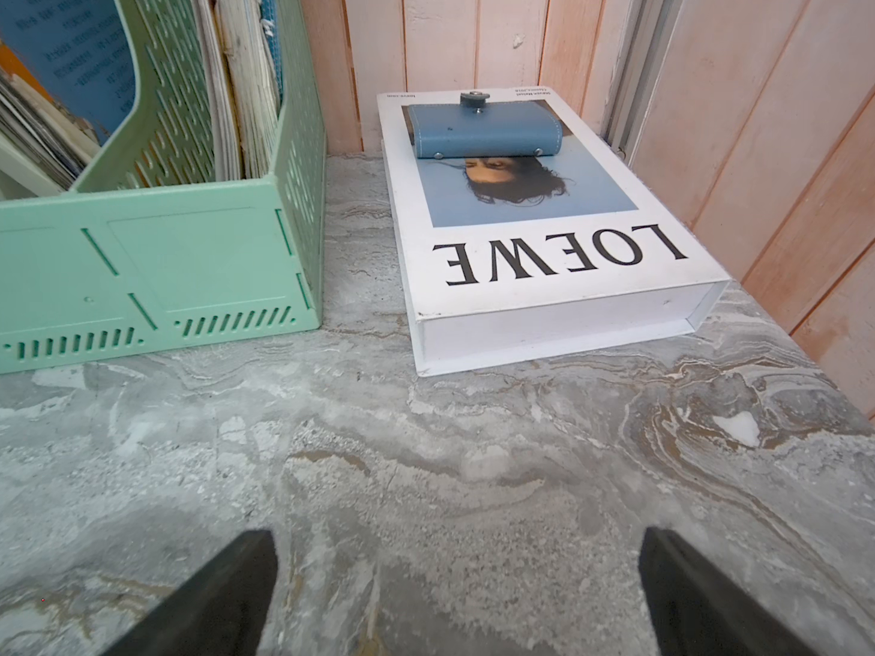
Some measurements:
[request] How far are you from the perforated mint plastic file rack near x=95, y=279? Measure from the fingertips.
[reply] About 8.2 inches.
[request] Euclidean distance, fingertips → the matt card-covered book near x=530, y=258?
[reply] About 6.2 inches.
